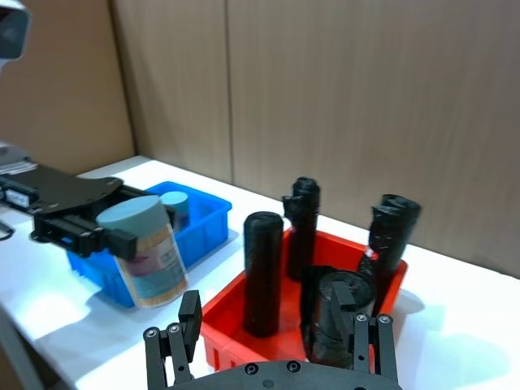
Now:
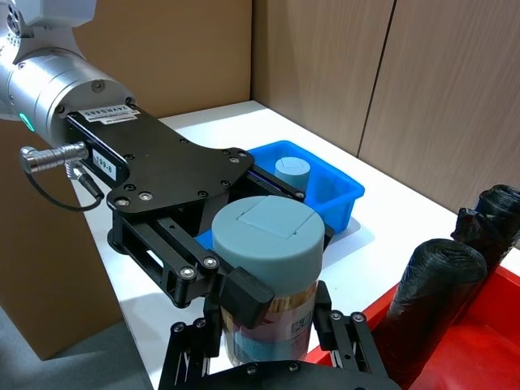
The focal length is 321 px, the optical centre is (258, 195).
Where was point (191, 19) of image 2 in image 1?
[66, 94]
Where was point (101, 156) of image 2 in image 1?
[15, 192]
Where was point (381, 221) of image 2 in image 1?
hidden
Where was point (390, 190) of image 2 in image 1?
[260, 204]
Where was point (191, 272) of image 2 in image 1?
[87, 233]
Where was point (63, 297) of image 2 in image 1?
out of view
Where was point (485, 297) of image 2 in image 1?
[322, 256]
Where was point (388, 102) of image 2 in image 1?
[243, 139]
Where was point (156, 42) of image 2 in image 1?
[33, 116]
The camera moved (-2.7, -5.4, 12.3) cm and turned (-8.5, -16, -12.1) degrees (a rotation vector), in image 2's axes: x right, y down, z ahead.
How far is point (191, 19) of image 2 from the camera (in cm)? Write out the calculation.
Match in image 1: (66, 94)
Lens distortion: small
Without the rotation = (66, 94) rotated by (8.5, 16, 12.1) degrees = (192, 25)
Parallax in y = 25 - 19 = 6 px, too small to triangulate
Depth by eye ≈ 70.8 cm
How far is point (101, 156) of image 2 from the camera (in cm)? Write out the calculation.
Match in image 1: (15, 192)
Lens distortion: small
Without the rotation = (15, 192) rotated by (8.5, 16, 12.1) degrees = (140, 112)
Parallax in y = 112 - 156 = -44 px
Pixels from centre = 112 - 195 = -83 px
Depth = (focal length · move down - pixels from centre · move ahead) / parallax = (321 · (-5.4) - (-83) · 12.3) / (-44) = (-1733.4 - (-1020.9)) / (-44) = -712.5 / (-44) = 16.2 cm
